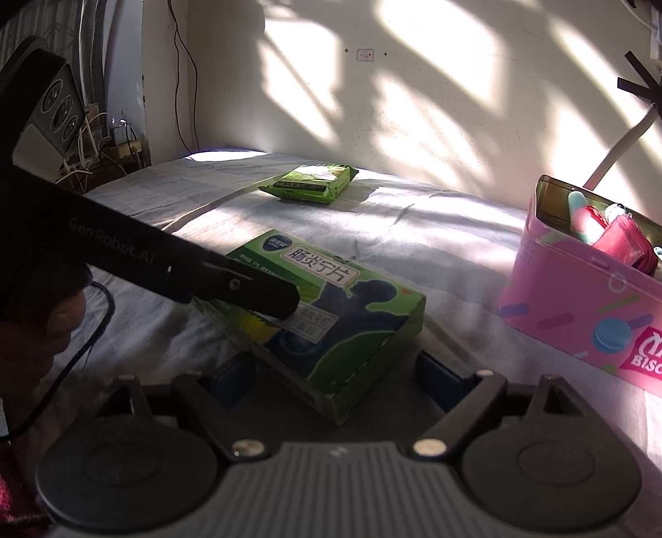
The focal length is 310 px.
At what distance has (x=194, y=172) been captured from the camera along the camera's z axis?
50.7cm

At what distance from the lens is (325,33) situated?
42.9 cm

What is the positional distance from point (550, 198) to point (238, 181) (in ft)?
1.533

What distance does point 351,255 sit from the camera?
250mm

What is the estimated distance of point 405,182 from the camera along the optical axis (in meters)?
0.465

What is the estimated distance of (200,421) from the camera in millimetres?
64

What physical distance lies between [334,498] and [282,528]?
0.035 ft

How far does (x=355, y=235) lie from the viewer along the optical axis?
0.282 m

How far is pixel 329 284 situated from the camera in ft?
0.486

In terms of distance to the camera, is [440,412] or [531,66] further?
[531,66]

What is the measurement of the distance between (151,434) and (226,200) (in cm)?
35.1

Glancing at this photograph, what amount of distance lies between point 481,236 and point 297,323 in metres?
0.247

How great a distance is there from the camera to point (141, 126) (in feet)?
2.113

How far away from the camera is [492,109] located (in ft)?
1.197

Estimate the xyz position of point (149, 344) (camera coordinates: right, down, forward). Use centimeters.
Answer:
(-11.5, 3.6, 16.0)

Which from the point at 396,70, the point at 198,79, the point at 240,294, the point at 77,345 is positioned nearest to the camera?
the point at 240,294

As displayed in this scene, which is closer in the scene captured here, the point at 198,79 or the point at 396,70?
the point at 396,70

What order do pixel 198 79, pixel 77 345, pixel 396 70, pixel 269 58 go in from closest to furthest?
pixel 77 345, pixel 396 70, pixel 269 58, pixel 198 79

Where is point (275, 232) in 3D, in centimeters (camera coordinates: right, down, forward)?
(-4.3, -3.5, 20.2)

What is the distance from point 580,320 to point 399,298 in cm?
11.8

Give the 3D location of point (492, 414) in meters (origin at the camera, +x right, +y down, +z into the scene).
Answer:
(0.042, 0.035, 0.072)

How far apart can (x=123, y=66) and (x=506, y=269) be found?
107.5cm

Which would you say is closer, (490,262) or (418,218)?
(490,262)
